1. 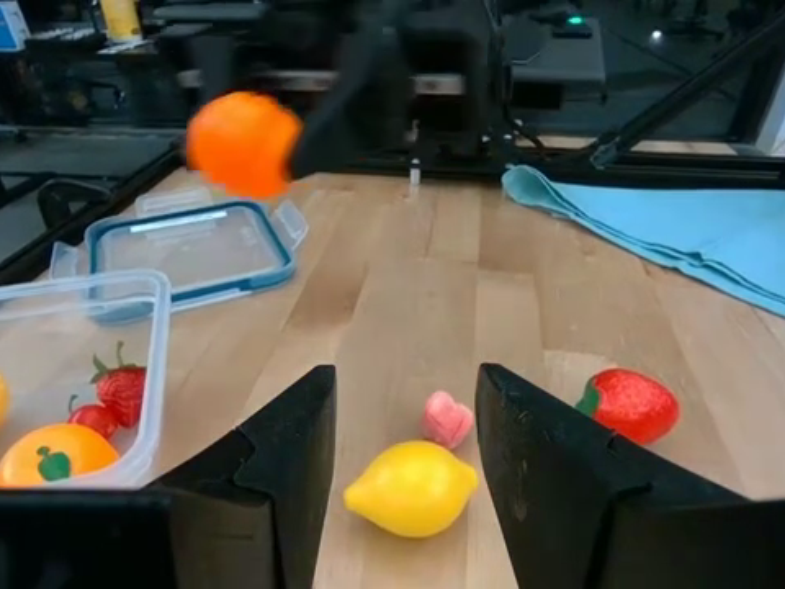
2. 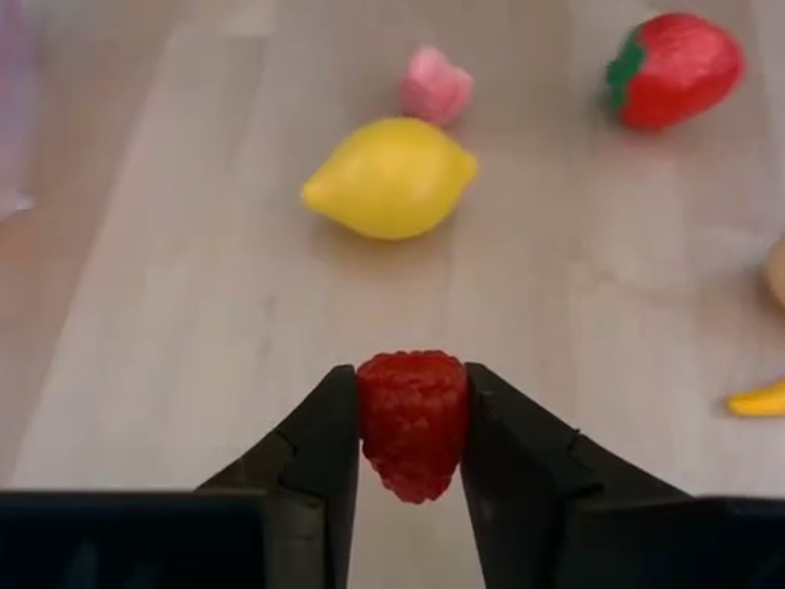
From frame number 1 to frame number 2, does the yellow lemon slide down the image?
no
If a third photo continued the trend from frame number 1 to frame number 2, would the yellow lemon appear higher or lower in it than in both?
higher
